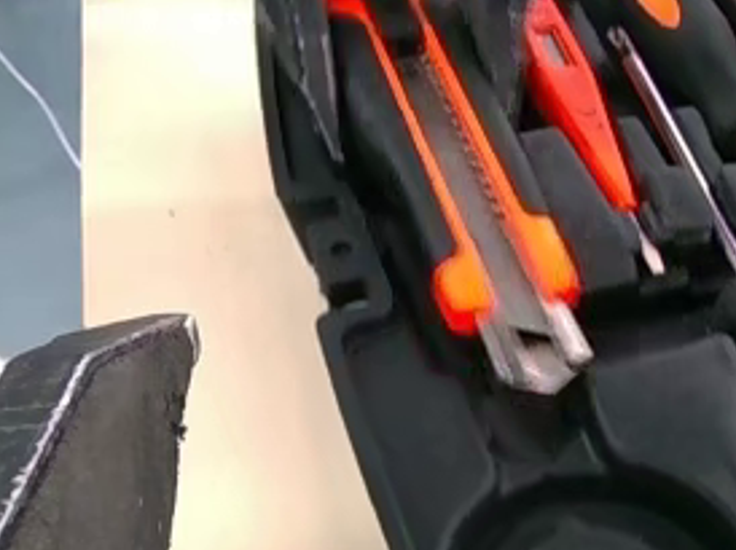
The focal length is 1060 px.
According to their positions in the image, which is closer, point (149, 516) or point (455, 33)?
point (149, 516)

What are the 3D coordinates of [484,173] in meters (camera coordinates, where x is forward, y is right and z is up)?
(0.238, 0.026, 0.023)

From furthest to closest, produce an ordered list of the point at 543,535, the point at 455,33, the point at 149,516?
the point at 455,33 → the point at 543,535 → the point at 149,516

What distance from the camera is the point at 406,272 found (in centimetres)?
23.3

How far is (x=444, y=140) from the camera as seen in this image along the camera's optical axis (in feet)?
0.802

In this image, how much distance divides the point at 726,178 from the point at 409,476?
110 millimetres

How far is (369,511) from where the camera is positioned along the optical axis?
8.89 inches

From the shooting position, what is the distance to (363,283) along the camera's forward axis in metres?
0.230

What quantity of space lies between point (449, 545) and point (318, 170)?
0.318ft

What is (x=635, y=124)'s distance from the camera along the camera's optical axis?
269mm

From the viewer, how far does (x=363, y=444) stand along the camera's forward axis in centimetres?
20.5

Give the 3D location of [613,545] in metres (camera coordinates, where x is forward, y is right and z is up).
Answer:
(0.199, 0.047, -0.051)

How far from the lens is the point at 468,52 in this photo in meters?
0.263

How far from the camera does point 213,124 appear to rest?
30.9 cm

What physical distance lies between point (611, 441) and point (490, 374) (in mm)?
28

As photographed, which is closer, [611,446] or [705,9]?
[611,446]

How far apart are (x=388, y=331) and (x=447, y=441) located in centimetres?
2.8

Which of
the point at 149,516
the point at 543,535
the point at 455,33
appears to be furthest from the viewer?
the point at 455,33

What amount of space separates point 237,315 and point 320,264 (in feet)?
0.126

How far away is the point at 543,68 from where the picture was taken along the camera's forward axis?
0.895ft

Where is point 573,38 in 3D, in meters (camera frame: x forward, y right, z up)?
(0.287, 0.055, 0.064)

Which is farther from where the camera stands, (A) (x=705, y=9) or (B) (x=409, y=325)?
(A) (x=705, y=9)

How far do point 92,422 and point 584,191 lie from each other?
19.1 centimetres
